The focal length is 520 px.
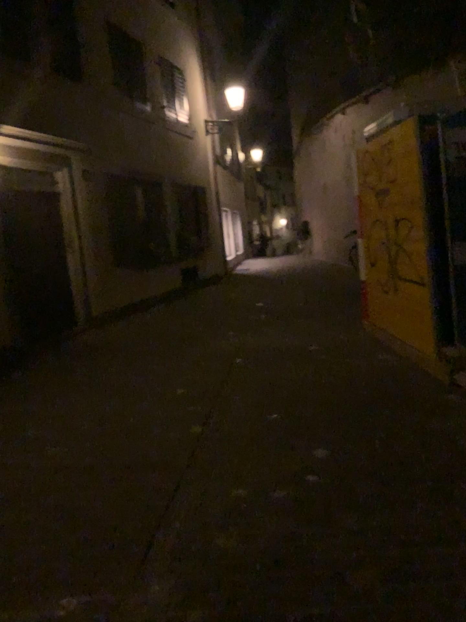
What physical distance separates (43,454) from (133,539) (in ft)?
4.58

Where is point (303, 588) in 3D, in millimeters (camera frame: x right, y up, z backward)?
(291, -1155, -2129)

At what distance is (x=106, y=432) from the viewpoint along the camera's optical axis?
406 cm

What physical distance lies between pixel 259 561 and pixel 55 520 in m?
1.22

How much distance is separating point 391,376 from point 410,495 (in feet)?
6.70

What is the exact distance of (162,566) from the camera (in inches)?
94.5

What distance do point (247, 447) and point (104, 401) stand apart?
1.79 metres

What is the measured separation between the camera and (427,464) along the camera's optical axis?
3002 millimetres

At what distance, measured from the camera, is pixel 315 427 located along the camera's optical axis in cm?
377

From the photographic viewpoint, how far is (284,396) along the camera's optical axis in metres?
4.56

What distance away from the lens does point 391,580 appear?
6.93 feet

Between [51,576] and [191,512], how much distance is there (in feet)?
2.47

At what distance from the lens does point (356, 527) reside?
250 cm

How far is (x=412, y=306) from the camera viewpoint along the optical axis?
193 inches

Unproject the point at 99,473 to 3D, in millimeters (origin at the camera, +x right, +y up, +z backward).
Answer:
(-857, -1097, -3385)

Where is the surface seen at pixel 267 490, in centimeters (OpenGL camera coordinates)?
(20, -105, -295)

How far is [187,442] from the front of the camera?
378 centimetres
